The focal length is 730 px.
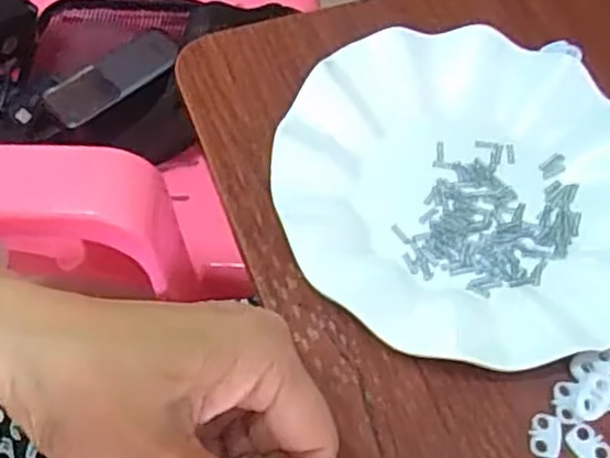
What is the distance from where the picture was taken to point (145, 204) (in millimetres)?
441

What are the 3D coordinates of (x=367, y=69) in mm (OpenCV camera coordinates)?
(33, -85, 394)

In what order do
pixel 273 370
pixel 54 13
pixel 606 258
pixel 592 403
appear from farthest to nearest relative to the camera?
pixel 54 13, pixel 606 258, pixel 592 403, pixel 273 370

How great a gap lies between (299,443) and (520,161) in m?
0.214

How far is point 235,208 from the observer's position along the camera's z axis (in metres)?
0.361

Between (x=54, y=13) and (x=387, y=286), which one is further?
(x=54, y=13)

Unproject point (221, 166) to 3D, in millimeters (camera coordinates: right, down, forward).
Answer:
(-43, -32, 373)

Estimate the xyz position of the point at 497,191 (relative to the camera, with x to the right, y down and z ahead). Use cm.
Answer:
(9.8, -1.9, 37.4)

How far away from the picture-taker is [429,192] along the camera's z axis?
0.369m

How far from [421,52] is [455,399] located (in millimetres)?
190

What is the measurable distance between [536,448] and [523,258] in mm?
90

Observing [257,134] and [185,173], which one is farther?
[185,173]

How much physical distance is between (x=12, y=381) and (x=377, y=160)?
22.0 centimetres

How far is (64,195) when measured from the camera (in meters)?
0.441

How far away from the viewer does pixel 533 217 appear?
366 millimetres

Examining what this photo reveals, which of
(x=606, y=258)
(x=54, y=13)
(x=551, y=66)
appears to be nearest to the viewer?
(x=606, y=258)

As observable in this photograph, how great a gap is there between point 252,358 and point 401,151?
7.38 inches

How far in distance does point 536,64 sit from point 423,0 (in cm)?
9.2

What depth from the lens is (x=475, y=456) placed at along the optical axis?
30.9 centimetres

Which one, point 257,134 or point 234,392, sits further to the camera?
point 257,134

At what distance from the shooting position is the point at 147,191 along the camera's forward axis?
43.4 centimetres

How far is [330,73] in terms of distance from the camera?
385 mm

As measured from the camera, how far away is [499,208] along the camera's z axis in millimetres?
366
